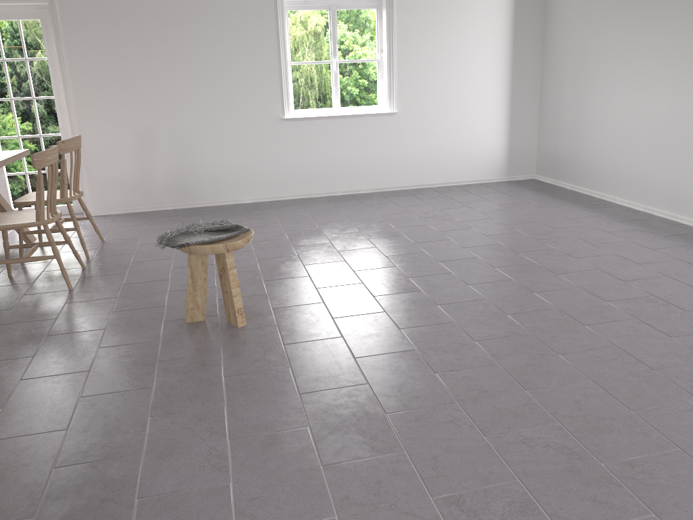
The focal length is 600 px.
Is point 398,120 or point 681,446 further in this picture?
point 398,120

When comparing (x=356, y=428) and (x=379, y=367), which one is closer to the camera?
(x=356, y=428)

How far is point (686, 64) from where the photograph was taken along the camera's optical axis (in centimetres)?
472

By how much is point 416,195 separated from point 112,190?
3.13 m

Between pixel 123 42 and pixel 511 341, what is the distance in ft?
15.5

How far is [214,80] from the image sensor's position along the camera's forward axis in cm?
598

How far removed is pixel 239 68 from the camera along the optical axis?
6.01 meters

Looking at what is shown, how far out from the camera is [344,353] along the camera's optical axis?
288 cm

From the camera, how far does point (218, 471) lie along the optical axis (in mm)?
2055

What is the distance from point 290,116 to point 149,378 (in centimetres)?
412

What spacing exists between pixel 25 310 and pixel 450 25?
4956 millimetres

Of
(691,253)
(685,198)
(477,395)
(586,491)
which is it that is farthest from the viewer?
(685,198)

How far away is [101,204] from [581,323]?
4821 millimetres

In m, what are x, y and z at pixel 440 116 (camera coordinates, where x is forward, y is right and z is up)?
(6.62, 1.03, 1.58)

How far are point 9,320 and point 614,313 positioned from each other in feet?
11.1

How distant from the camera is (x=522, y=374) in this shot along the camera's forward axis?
261cm

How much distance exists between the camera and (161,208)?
6217 mm

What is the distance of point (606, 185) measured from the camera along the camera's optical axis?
5.83 m

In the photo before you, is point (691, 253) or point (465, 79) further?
point (465, 79)

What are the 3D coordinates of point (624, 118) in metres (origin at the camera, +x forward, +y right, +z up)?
(5.48, 2.54, 1.29)

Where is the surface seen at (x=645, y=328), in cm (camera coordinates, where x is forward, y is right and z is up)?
(301, 150, -34)

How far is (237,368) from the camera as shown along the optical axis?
2.77 m

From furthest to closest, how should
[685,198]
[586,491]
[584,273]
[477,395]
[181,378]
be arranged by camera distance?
[685,198]
[584,273]
[181,378]
[477,395]
[586,491]
